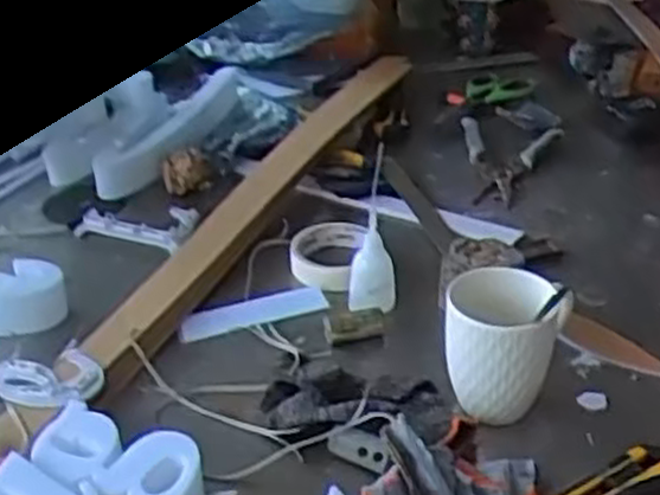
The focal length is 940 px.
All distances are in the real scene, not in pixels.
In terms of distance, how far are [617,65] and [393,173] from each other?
43.5cm

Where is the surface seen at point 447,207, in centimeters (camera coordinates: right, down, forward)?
(12.6, -4.3, 100.5)

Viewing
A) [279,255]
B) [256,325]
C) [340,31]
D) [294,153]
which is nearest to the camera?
[256,325]

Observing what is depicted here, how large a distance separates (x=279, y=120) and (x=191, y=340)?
1.209 ft

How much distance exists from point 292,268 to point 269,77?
19.23 inches

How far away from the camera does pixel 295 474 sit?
674 millimetres

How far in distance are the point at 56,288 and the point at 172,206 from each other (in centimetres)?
21.1

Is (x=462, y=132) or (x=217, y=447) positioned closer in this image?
(x=217, y=447)

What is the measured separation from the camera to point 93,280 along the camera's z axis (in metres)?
0.993

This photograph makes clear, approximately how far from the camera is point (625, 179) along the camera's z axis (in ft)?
3.559

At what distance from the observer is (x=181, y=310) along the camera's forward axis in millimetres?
839

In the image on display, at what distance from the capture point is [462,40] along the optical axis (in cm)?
140.9

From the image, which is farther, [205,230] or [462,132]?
[462,132]

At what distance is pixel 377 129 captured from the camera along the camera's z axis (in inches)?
44.55

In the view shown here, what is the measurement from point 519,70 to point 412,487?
0.884 meters

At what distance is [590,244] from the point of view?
38.06 inches

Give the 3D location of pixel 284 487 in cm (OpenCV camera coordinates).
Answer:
(-3.2, 17.0, 66.5)

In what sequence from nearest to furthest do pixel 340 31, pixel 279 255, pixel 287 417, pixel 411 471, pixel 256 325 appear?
1. pixel 411 471
2. pixel 287 417
3. pixel 256 325
4. pixel 279 255
5. pixel 340 31

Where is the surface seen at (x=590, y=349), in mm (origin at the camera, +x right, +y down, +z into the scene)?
(222, 87, 796)

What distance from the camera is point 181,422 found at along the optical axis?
73.8 centimetres

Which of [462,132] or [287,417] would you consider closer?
[287,417]

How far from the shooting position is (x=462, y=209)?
3.289 ft

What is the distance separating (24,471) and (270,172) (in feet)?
1.730
